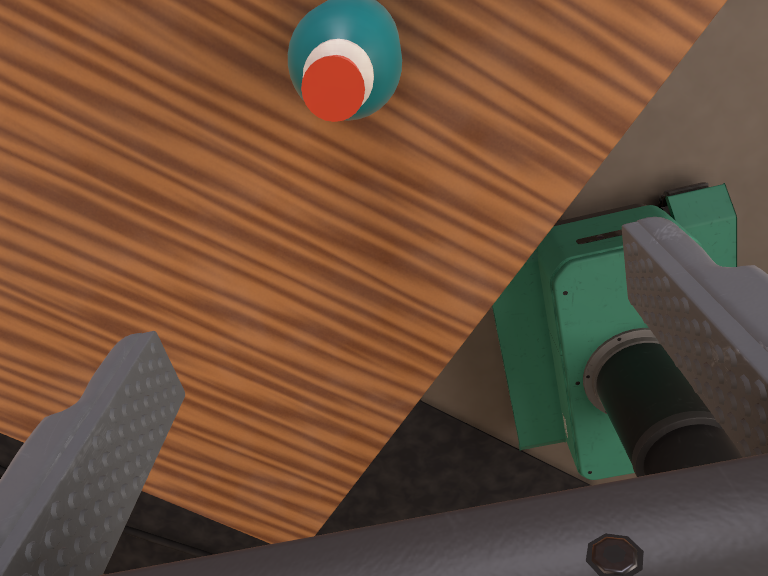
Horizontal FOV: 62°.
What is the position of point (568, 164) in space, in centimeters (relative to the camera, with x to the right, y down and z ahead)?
(13.0, -8.7, 44.9)

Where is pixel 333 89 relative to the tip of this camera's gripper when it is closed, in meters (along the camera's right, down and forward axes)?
(-0.022, -0.088, 0.108)

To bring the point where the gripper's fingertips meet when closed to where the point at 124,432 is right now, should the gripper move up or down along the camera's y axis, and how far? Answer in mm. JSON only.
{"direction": "down", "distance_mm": 23}

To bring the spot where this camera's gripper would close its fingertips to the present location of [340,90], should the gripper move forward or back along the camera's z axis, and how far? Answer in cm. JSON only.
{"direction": "forward", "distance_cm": 10.9}

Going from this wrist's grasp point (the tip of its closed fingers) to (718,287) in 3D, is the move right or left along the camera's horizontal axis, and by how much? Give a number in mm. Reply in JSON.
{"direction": "right", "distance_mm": 56}

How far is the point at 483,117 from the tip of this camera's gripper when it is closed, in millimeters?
315

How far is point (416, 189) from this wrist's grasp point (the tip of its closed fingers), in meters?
0.316

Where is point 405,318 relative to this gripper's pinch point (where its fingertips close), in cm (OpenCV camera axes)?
(1.6, 1.8, 35.3)

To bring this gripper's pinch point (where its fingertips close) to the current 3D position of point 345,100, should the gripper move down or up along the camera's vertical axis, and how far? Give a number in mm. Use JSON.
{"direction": "up", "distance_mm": 84}

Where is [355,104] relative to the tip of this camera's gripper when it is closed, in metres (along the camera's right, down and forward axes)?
(-0.013, -0.082, 0.111)

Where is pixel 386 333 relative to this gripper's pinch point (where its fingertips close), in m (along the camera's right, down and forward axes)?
(0.001, 0.030, 0.360)

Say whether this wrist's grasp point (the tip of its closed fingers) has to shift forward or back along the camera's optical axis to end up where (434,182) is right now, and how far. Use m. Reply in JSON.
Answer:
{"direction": "forward", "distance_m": 0.303}

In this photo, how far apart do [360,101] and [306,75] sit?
0.079 ft

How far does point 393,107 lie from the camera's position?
1.417 ft

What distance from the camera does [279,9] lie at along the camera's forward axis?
15.93 inches

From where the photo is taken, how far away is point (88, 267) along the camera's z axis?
0.487 metres

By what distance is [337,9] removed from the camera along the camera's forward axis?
0.315m

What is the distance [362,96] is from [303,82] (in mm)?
25

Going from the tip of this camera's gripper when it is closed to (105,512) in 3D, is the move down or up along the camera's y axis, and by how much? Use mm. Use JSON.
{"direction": "down", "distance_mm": 36}

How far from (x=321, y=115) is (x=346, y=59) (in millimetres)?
25
